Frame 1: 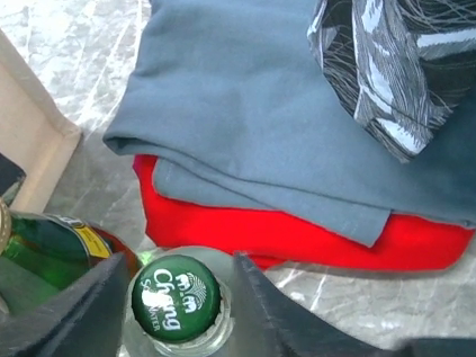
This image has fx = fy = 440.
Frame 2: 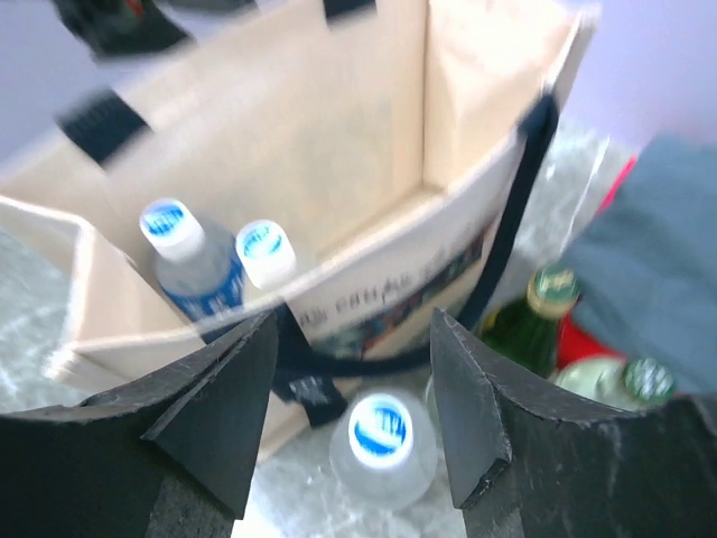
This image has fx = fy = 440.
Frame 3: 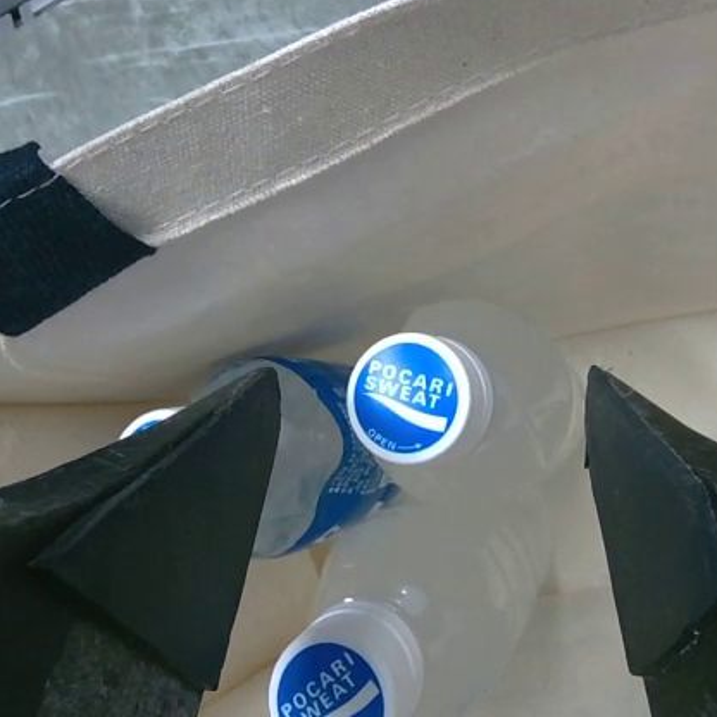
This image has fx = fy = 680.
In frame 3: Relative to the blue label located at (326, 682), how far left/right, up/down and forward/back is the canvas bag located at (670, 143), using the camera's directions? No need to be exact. right 8 cm; up 12 cm; forward 2 cm
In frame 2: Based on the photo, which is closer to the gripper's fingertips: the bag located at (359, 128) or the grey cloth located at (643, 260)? the bag
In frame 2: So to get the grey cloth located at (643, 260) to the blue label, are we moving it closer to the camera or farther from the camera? closer
